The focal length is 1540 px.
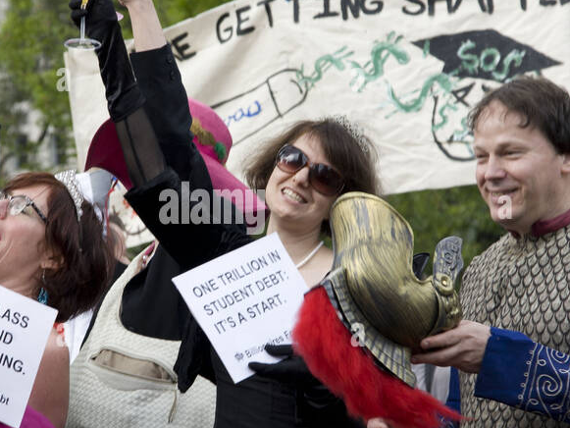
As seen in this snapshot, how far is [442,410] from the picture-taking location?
3.14 meters

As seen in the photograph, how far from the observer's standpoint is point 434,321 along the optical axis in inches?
119

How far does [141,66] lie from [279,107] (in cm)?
454

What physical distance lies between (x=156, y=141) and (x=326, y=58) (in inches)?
181

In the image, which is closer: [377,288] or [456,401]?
[377,288]

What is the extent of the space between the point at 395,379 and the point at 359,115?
5.16 metres

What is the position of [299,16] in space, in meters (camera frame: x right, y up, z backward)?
(0.08, 1.07, -8.40)

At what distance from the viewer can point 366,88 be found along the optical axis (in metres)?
8.13

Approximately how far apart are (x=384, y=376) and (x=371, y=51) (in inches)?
207

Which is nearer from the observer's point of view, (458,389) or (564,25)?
(458,389)

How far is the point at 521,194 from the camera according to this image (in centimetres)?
336

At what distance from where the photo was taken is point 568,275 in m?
3.32

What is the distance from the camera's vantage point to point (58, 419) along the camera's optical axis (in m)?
3.58

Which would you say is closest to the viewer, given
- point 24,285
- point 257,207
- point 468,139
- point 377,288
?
point 377,288

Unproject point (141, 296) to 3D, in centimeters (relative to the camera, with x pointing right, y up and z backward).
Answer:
(-42, -24, -446)

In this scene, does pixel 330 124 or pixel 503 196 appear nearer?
pixel 503 196

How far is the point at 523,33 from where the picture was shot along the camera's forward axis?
7981mm

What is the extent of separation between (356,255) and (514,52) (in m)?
5.16

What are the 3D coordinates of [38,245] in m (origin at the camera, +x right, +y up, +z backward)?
(-0.59, -0.08, -3.65)

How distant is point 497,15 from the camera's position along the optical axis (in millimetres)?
8036

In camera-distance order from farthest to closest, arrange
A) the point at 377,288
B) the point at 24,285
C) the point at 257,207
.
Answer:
the point at 257,207
the point at 24,285
the point at 377,288

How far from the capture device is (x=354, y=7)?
8207 mm

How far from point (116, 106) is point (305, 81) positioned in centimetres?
458
